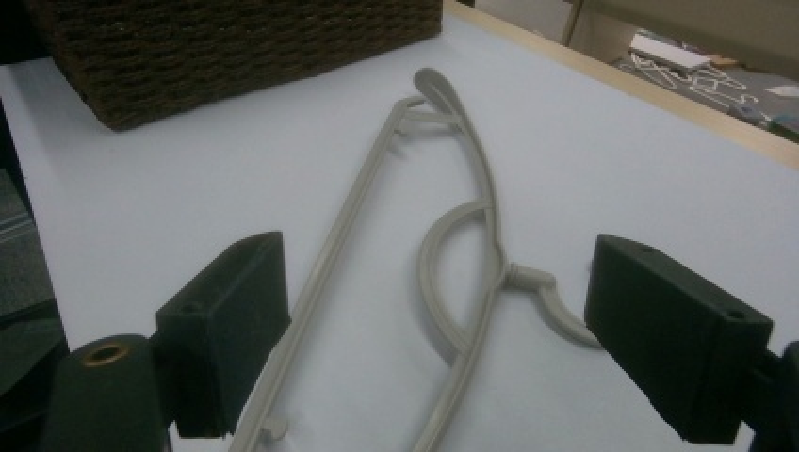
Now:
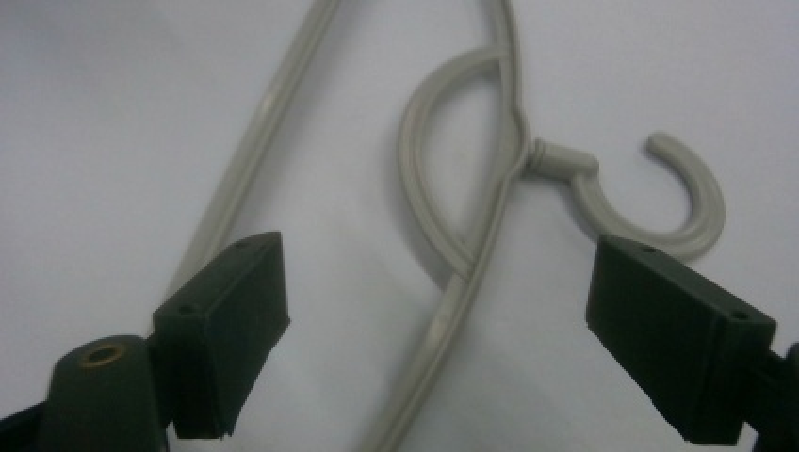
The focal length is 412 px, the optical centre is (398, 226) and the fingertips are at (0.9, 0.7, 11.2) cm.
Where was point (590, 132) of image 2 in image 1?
[551, 258]
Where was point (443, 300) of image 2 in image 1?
[451, 372]
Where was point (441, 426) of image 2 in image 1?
out of view
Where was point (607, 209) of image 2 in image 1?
[565, 312]
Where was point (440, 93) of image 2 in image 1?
[446, 231]
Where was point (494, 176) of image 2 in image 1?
[483, 289]
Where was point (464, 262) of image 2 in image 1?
[465, 345]
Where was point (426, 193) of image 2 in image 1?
[437, 299]
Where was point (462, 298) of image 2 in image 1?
[464, 370]
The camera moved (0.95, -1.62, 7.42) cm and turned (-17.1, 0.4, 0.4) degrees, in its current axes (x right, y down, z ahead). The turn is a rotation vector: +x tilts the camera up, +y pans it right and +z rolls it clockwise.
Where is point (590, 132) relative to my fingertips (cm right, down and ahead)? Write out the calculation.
Match in image 1: (551, 258)
Lens distortion: small
Without the rotation = (551, 258) rotated by (17.1, -0.4, -0.4) degrees = (551, 132)
Parallax in x = 551 − 590 = -39 px
Pixels from centre = 551 − 398 = 153 px
Depth = (focal length × move right − pixels from centre × move ahead) / parallax = (412 × 0.95 − 153 × 7.42) / (-39) = (391.4 − 1135.26) / (-39) = -743.86 / (-39) = 19.1 cm
Right of the camera = (x − centre x) × depth / focal length = (590 − 398) × 19.1 / 412 = 8.9 cm
Down from the camera = (y − centre y) × depth / focal length = (132 − 226) × 19.1 / 412 = -4.4 cm
From the fingertips = (right, down, depth) − fingertips = (8.9, -4.4, 19.1) − (0.9, 0.7, 11.2) = (8.0, -5.1, 7.9) cm
Is that point where the fingertips would close? no
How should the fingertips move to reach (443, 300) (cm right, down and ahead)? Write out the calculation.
Match in image 1: (451, 372)
Lens distortion: small
Without the rotation = (451, 372) rotated by (17.1, -0.4, -0.4) degrees = (446, 243)
Parallax in y = 243 − 300 = -57 px
Pixels from centre = 243 − 226 = 17 px
Depth = (focal length × move down − pixels from centre × move ahead) / parallax = (412 × (-1.62) − 17 × 7.42) / (-57) = (-667.44 − 126.14) / (-57) = -793.58 / (-57) = 13.9 cm
Right of the camera = (x − centre x) × depth / focal length = (443 − 398) × 13.9 / 412 = 1.5 cm
Down from the camera = (y − centre y) × depth / focal length = (300 − 226) × 13.9 / 412 = 2.5 cm
From the fingertips = (right, down, depth) − fingertips = (1.5, 2.5, 13.9) − (0.9, 0.7, 11.2) = (0.6, 1.8, 2.7) cm
Is that point where the fingertips would close? no
